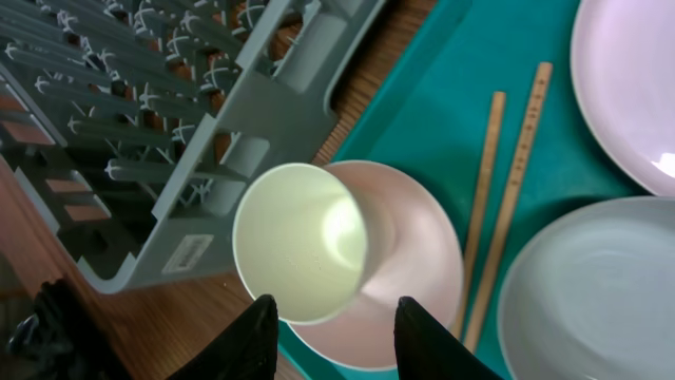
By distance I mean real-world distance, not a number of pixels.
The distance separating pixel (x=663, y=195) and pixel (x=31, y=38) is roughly 18.7 in.
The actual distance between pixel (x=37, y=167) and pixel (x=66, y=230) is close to 2.7 in.
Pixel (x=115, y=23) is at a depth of 12.1 in.
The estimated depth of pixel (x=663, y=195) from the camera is 6.3 in.
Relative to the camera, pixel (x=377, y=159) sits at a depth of 9.4 in.
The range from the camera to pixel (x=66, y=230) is 8.8 in.
